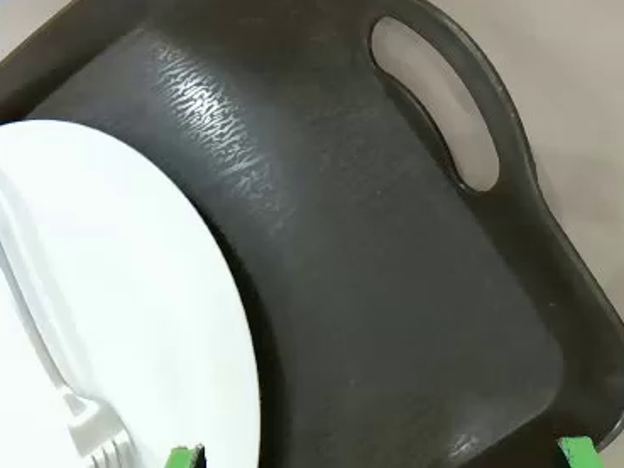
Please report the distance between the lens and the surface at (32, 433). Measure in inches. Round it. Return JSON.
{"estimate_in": 10}
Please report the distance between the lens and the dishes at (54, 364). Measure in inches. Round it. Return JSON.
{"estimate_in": 10}
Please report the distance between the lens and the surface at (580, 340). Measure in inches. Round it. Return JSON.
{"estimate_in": 8}
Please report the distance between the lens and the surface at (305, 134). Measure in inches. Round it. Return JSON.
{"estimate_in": 10}
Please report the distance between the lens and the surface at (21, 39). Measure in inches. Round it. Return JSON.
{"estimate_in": 12}
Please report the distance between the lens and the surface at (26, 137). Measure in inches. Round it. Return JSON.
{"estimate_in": 10}
